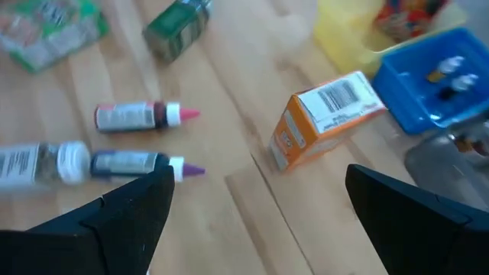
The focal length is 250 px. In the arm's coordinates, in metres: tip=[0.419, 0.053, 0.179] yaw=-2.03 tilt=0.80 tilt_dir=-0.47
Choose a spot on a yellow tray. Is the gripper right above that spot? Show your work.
Yellow tray: at (355, 44)
Going straight down, the gripper lands at: (251, 224)
Gap right in the picture: about 0.134 m
Gap up in the picture: about 0.215 m
Picture right, in the arm's axes = (cos(yaw), sin(yaw)) = (cos(-2.03), sin(-2.03)) = (-0.443, -0.896)
Picture up, in the arm's axes = (-sin(yaw), cos(yaw)) = (0.896, -0.443)
Move = gap right * picture right + gap up * picture up = 0.134 * (-0.443, -0.896) + 0.215 * (0.896, -0.443) = (0.133, -0.215) m
Goal = tip + move = (0.419, 0.053) + (0.133, -0.215) = (0.552, -0.162) m
Distance to move = sqrt(0.133^2 + (-0.215)^2) = 0.253 m
Lined up (within 0.02 m)? 0.253 >= 0.02, so no
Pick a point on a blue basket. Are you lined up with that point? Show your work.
Blue basket: at (423, 113)
Going straight down, the gripper lands at: (251, 224)
Gap right in the picture: about 0.204 m
Gap up in the picture: about 0.121 m
Picture right, in the arm's axes = (cos(yaw), sin(yaw)) = (cos(-2.03), sin(-2.03)) = (-0.443, -0.896)
Picture up, in the arm's axes = (-sin(yaw), cos(yaw)) = (0.896, -0.443)
Move = gap right * picture right + gap up * picture up = 0.204 * (-0.443, -0.896) + 0.121 * (0.896, -0.443) = (0.018, -0.236) m
Goal = tip + move = (0.419, 0.053) + (0.018, -0.236) = (0.437, -0.183) m
Distance to move = sqrt(0.018^2 + (-0.236)^2) = 0.237 m
Lined up (within 0.02 m)? 0.237 >= 0.02, so no
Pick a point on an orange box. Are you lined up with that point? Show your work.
Orange box: at (328, 109)
Going straight down, the gripper lands at: (251, 224)
Gap right in the picture: about 0.057 m
Gap up in the picture: about 0.075 m
Picture right, in the arm's axes = (cos(yaw), sin(yaw)) = (cos(-2.03), sin(-2.03)) = (-0.443, -0.896)
Picture up, in the arm's axes = (-sin(yaw), cos(yaw)) = (0.896, -0.443)
Move = gap right * picture right + gap up * picture up = 0.057 * (-0.443, -0.896) + 0.075 * (0.896, -0.443) = (0.042, -0.084) m
Goal = tip + move = (0.419, 0.053) + (0.042, -0.084) = (0.461, -0.031) m
Distance to move = sqrt(0.042^2 + (-0.084)^2) = 0.094 m
Lined up (within 0.02 m)? 0.094 >= 0.02, so no
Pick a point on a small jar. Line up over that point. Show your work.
Small jar: at (41, 164)
Going straight down, the gripper lands at: (251, 224)
Gap right in the picture: about -0.214 m
Gap up in the picture: about 0.050 m
Picture right, in the arm's axes = (cos(yaw), sin(yaw)) = (cos(-2.03), sin(-2.03)) = (-0.443, -0.896)
Picture up, in the arm's axes = (-sin(yaw), cos(yaw)) = (0.896, -0.443)
Move = gap right * picture right + gap up * picture up = -0.214 * (-0.443, -0.896) + 0.050 * (0.896, -0.443) = (0.140, 0.170) m
Goal = tip + move = (0.419, 0.053) + (0.140, 0.170) = (0.559, 0.223) m
Distance to move = sqrt(0.140^2 + 0.170^2) = 0.220 m
Lined up to begin with (within 0.02 m)? 0.220 >= 0.02, so no
